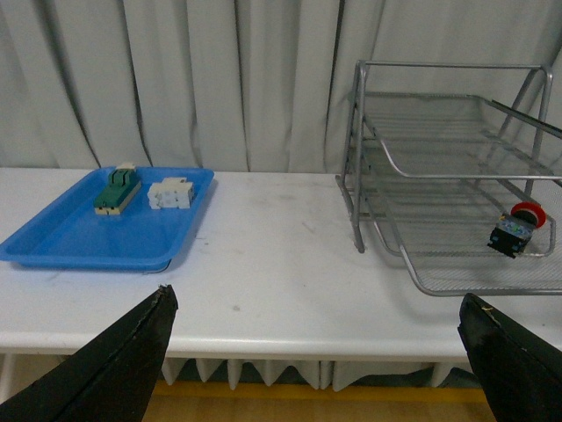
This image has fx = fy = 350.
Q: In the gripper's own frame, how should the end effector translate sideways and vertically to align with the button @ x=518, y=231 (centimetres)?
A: It's 26.0 cm right and 14.2 cm down in the gripper's frame.
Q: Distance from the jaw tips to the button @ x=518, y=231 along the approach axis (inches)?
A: Something like 10.0 in.
